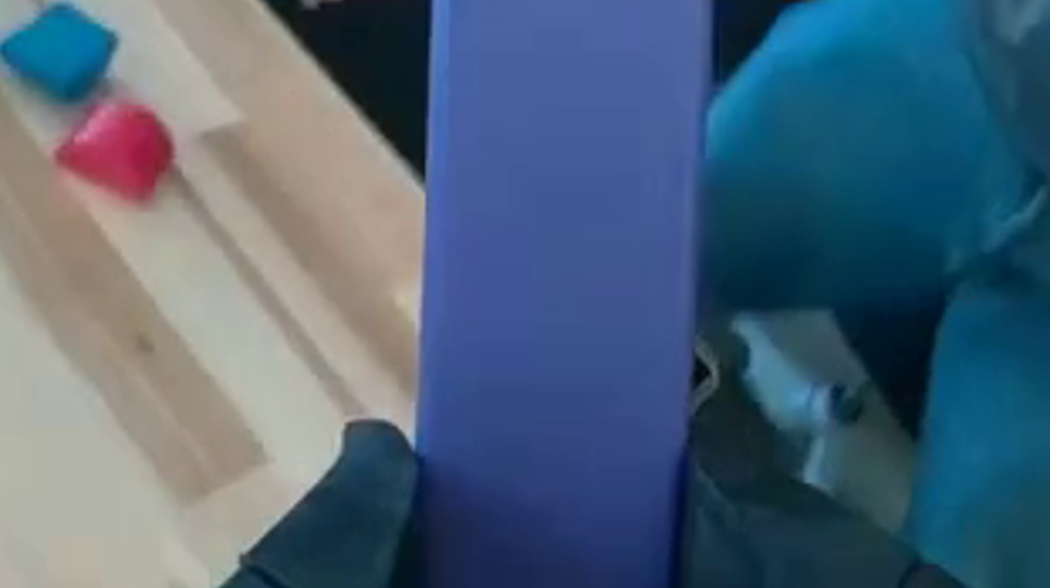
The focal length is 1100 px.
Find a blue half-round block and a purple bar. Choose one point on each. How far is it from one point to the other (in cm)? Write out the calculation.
Blue half-round block: at (62, 49), depth ≈ 42.3 cm
Purple bar: at (572, 62), depth ≈ 9.7 cm
Difference in the image plane ≈ 17.3 cm
Depth difference = 42.3 - 9.7 = 32.6 cm
Straight-line distance = √(difference in the image plane² + depth difference²) = √(17.3² + 32.6²) = 36.9 cm
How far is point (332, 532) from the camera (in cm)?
8.0
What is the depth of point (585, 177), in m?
0.10
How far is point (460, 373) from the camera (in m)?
0.10
